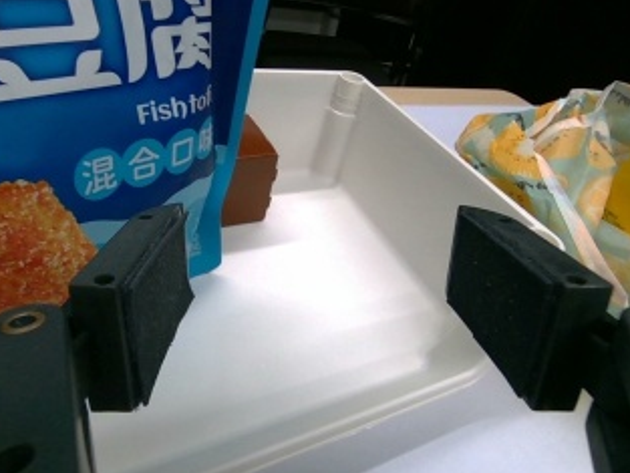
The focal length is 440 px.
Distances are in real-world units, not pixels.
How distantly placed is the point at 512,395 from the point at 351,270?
11.1 cm

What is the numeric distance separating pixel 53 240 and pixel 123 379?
8.2 centimetres

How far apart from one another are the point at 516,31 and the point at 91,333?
1384mm

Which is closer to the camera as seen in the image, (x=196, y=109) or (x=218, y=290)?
(x=196, y=109)

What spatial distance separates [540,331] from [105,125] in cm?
12.7

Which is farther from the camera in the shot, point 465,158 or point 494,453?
point 465,158

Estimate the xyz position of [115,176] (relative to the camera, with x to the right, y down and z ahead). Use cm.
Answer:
(-6.5, -2.0, 14.0)

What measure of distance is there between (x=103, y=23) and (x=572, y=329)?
13.8cm

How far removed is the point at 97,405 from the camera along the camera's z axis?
75mm

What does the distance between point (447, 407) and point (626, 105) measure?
0.846ft

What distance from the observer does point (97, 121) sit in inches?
5.07

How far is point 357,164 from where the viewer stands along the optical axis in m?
0.32

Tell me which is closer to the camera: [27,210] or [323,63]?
[27,210]

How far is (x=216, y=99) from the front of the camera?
0.561 ft

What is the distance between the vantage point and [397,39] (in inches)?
54.21

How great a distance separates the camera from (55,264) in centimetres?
13.9

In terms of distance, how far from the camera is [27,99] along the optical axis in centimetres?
11.4

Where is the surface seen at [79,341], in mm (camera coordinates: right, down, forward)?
(-38, 17, 69)

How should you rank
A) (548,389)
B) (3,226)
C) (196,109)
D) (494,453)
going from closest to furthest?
(548,389) < (3,226) < (196,109) < (494,453)

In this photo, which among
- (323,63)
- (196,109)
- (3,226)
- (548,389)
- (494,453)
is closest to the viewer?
(548,389)

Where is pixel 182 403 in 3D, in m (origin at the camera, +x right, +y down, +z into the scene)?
(-0.058, 0.073, 0.189)

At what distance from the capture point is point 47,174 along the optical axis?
0.406ft

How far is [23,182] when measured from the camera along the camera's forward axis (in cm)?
12.0
